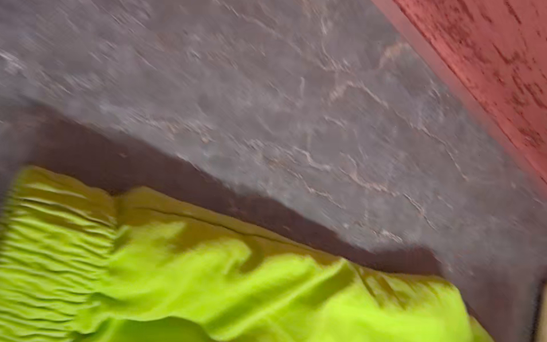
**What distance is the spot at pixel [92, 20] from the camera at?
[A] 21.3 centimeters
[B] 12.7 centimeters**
A

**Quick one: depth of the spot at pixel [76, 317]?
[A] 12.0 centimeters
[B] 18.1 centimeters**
B

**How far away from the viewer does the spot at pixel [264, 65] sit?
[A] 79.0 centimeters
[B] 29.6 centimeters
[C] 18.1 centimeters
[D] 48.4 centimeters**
B

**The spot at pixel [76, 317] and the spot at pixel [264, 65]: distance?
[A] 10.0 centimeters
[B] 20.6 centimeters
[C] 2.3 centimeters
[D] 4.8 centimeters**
B

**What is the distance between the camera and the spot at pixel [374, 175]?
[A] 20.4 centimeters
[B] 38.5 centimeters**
B

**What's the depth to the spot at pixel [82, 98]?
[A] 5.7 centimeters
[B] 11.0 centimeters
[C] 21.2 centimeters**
C

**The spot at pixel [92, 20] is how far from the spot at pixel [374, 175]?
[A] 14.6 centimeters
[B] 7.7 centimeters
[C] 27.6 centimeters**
C

